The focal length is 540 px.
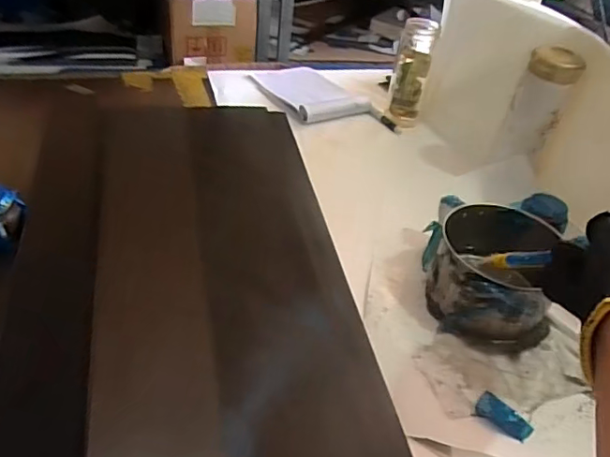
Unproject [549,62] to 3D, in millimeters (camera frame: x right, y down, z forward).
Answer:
(306, -208, 669)

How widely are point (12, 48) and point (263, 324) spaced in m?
1.569

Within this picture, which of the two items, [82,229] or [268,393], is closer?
[268,393]

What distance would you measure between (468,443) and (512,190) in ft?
1.316

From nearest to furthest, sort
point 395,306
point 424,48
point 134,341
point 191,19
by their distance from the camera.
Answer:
point 134,341, point 395,306, point 424,48, point 191,19

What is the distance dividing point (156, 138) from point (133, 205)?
0.163 m

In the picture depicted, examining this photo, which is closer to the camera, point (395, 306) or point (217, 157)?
point (395, 306)

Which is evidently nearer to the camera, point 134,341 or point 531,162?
point 134,341

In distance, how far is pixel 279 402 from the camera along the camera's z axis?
1.615 feet

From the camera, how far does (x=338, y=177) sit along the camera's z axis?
0.797 metres

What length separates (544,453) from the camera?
0.469 meters

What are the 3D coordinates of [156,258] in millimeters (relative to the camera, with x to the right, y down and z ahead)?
(-167, 34, 613)

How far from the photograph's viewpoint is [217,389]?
49.7 centimetres

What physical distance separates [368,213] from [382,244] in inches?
2.75

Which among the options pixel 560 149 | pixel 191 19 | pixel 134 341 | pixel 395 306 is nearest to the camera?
pixel 134 341

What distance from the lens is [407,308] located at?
0.589m

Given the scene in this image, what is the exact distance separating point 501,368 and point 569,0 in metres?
1.682

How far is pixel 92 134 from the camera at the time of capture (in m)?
0.804

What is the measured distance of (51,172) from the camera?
72.1 centimetres

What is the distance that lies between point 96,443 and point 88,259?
0.745ft

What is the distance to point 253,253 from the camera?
0.646 metres

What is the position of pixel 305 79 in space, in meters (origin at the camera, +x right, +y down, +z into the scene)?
(0.000, -0.273, 0.989)

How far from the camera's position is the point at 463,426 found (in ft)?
1.572
